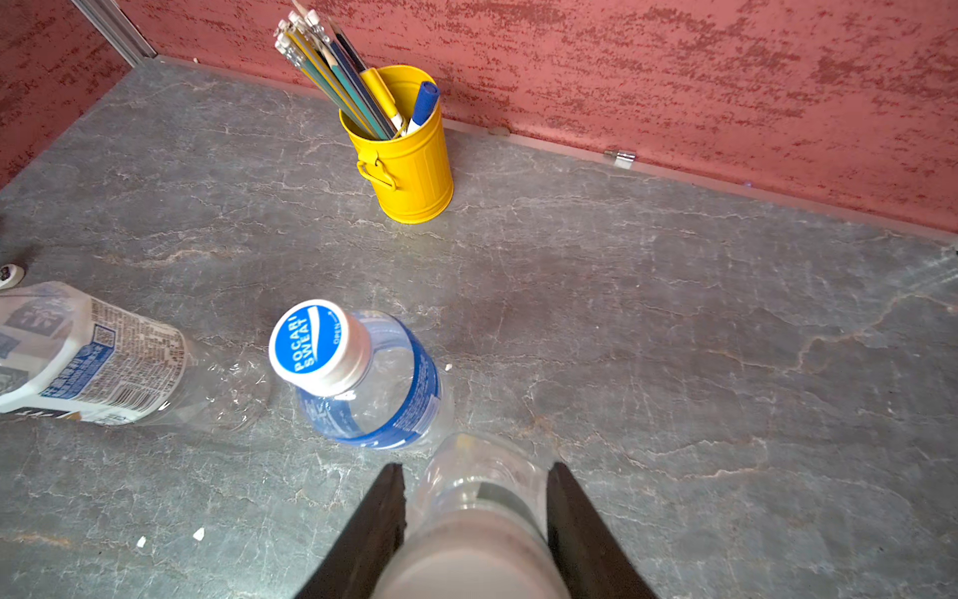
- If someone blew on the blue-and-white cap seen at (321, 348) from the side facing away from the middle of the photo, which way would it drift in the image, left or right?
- Right.
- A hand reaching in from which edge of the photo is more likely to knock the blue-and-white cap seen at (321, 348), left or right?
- Left.
